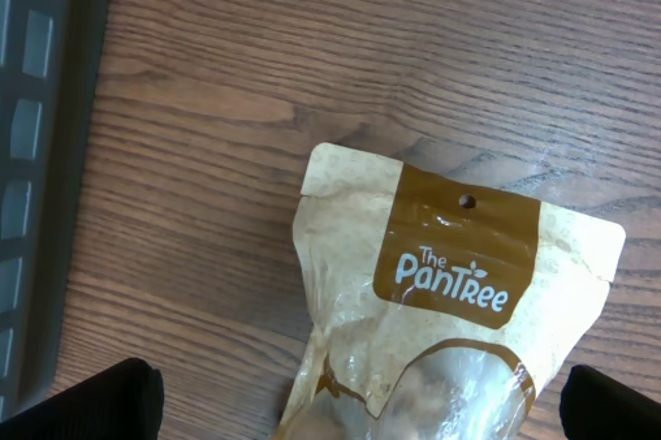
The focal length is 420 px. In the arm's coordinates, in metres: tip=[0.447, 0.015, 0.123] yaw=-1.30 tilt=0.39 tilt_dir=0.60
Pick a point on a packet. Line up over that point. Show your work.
Packet: pixel (457, 271)
Where the gripper would land: (382, 295)
Error right in the image ≈ 0.032 m
Error up in the image ≈ 0.010 m
Image right, in the arm's axes = (cos(yaw), sin(yaw)) = (cos(-1.30), sin(-1.30)) = (0.267, -0.964)
Image up, in the arm's axes = (-sin(yaw), cos(yaw)) = (0.964, 0.267)
Move = error right × image right + error up × image up = 0.032 × (0.267, -0.964) + 0.010 × (0.964, 0.267) = (0.018, -0.028) m
Target = tip + move = (0.447, 0.015) + (0.018, -0.028) = (0.465, -0.013) m
Length of the move = √(0.018² + (-0.028)²) = 0.033 m
Already lined up (within 0.02 m)? 0.033 ≥ 0.02, so no
